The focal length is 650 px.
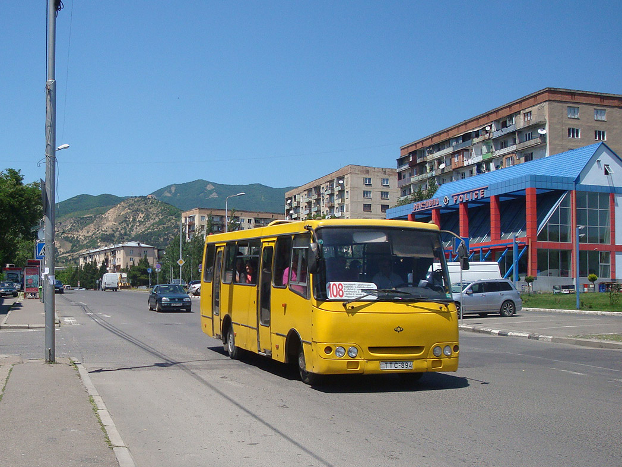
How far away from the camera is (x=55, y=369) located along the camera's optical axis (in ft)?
36.8

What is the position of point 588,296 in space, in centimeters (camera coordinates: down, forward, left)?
(406, 4161, -1782)

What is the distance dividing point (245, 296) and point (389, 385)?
3.69 metres

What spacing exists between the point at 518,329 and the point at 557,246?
3417 cm

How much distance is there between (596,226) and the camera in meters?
54.7

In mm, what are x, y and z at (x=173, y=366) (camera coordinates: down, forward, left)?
(2578, 12578, 2657)

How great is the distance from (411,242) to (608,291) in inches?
1635

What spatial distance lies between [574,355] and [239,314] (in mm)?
7845

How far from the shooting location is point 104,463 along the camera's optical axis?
5514 mm

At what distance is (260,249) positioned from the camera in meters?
12.1

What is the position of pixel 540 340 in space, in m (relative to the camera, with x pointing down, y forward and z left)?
(3.11, 18.84, -6.68)

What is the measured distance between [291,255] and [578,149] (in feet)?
169

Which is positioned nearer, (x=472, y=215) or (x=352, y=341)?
(x=352, y=341)

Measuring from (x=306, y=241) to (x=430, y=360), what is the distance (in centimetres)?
258

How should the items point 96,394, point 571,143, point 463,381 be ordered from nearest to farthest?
point 96,394 < point 463,381 < point 571,143

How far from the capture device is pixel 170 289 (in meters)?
35.2

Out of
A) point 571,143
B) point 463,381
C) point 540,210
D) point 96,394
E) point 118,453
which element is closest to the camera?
point 118,453

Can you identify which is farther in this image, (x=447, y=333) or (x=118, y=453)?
(x=447, y=333)

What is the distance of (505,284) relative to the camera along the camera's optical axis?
28325 millimetres

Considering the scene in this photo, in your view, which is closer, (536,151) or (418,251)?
(418,251)

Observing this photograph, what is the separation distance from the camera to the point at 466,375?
1136 cm

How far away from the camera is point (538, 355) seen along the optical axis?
14.8 m

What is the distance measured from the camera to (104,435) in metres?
6.52
